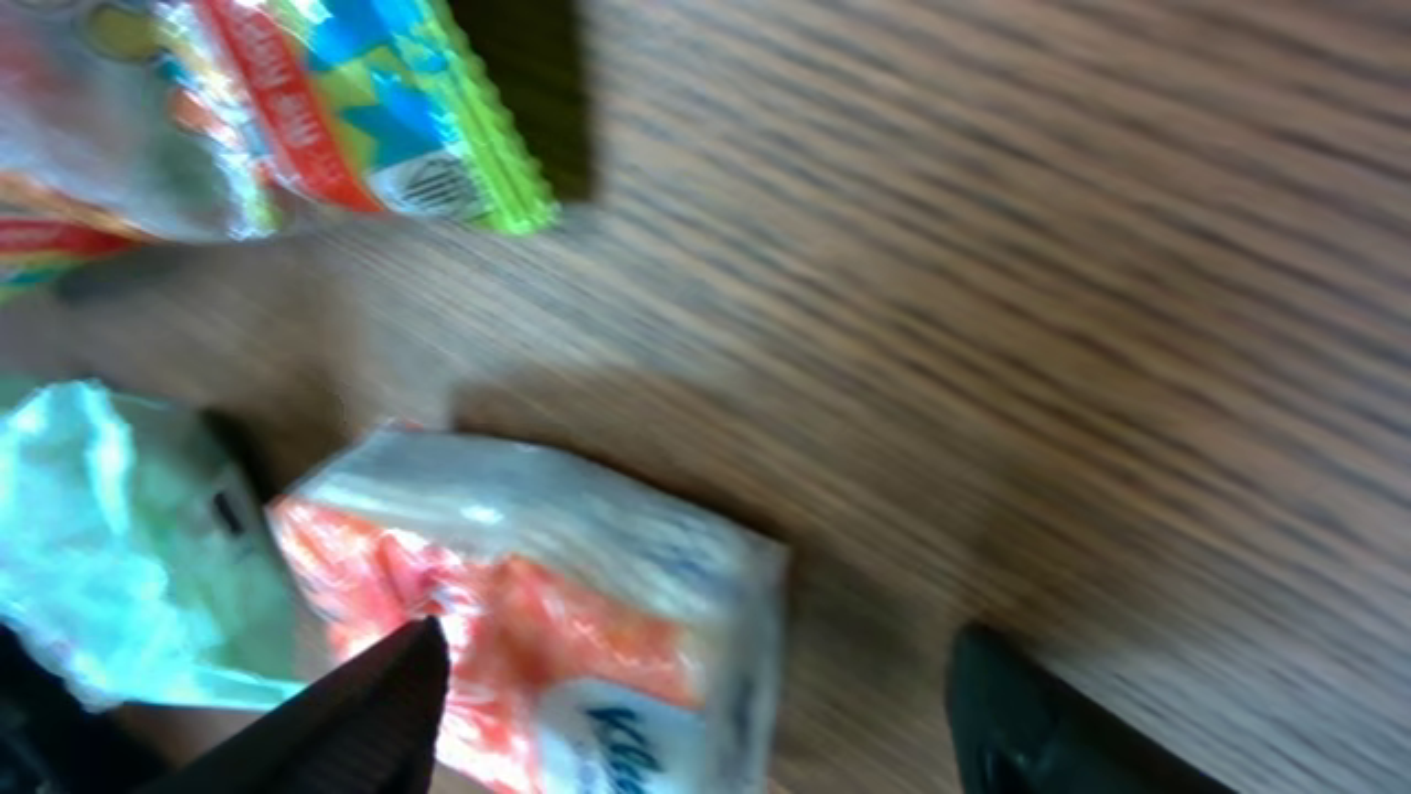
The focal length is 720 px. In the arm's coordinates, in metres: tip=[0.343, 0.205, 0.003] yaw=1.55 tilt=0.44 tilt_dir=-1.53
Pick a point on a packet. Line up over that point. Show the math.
Packet: at (596, 587)
Going straight down, the gripper lands at: (697, 657)
Error right in the picture ~ -0.012 m
Error up in the picture ~ 0.012 m
Picture right, in the arm's axes = (cos(yaw), sin(yaw)) = (cos(1.55), sin(1.55)) = (0.021, 1.000)
Picture up, in the arm's axes = (-sin(yaw), cos(yaw)) = (-1.000, 0.021)
Move = error right * picture right + error up * picture up = -0.012 * (0.021, 1.000) + 0.012 * (-1.000, 0.021) = (-0.012, -0.012) m
Target = tip + move = (0.343, 0.205) + (-0.012, -0.012) = (0.331, 0.193) m
Distance to move = sqrt((-0.012)**2 + (-0.012)**2) = 0.017 m
Lined up before the move (within 0.02 m)? 0.017 < 0.02, so yes
